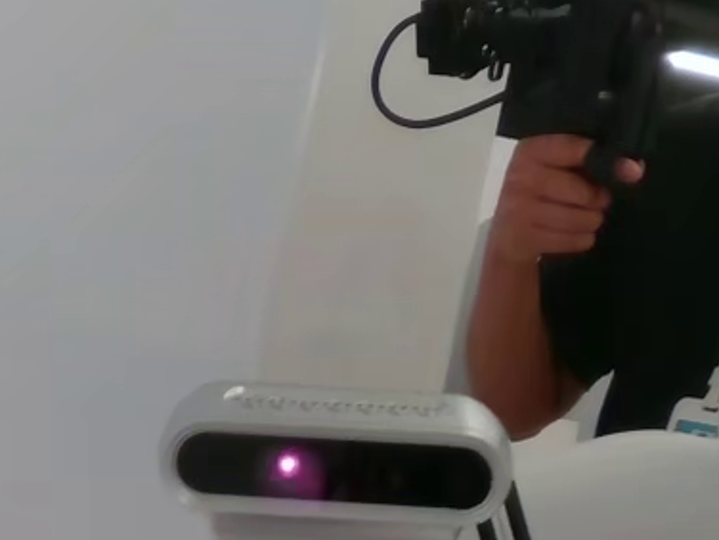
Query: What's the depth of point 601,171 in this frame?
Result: Somewhere near 70.4 centimetres.
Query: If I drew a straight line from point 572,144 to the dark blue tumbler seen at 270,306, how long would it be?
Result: The camera can't see the dark blue tumbler from here.
